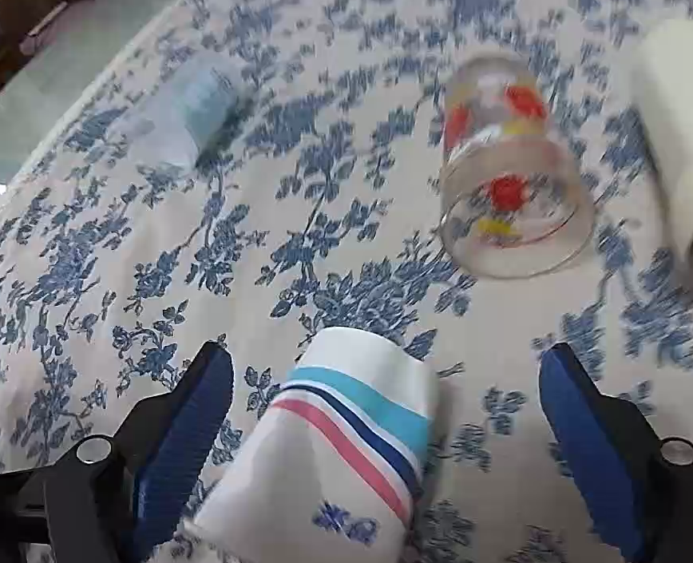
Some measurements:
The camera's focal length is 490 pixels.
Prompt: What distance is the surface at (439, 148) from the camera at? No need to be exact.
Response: That's 277 mm.

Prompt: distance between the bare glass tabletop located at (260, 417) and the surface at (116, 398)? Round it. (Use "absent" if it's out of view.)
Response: absent

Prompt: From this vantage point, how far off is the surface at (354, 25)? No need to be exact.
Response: It's about 387 mm away.

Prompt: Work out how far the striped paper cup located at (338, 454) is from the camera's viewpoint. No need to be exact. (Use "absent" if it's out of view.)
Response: 143 mm or so.

